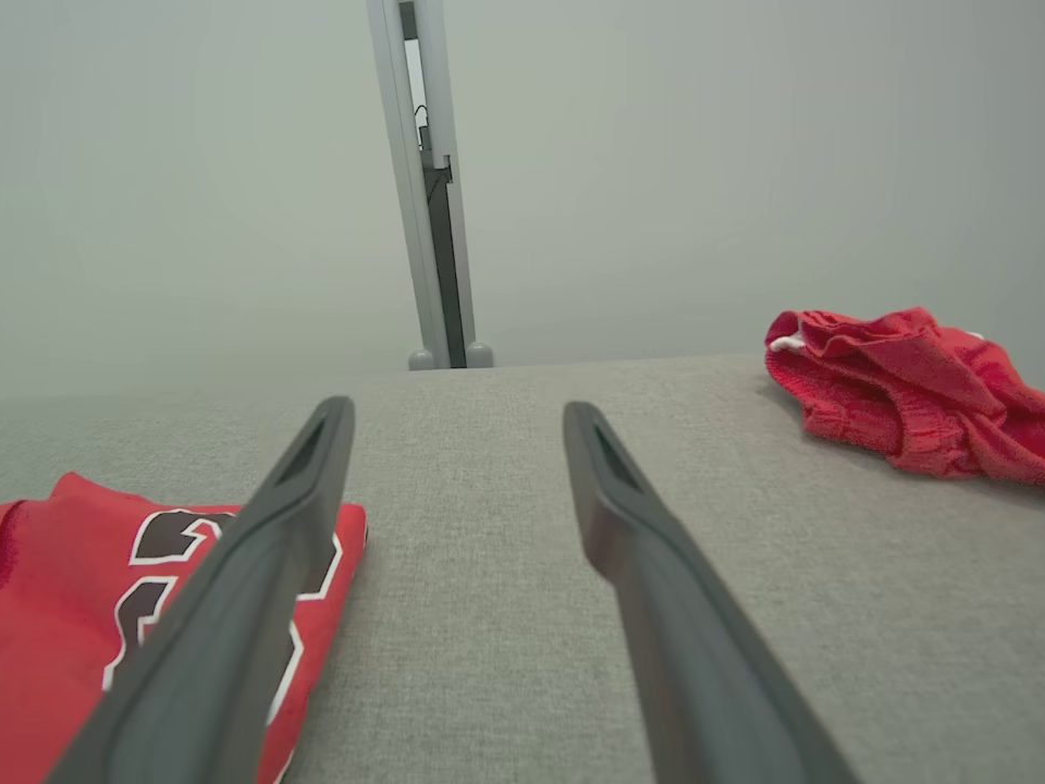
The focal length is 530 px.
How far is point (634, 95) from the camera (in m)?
0.61
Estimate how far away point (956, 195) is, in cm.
63.4
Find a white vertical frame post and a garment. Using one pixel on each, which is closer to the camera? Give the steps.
White vertical frame post: pixel (386, 28), depth ≈ 59.6 cm
Garment: pixel (909, 390), depth ≈ 25.8 cm
Comparison: 25.8 < 59.6
Answer: garment
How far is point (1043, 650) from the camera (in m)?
0.18
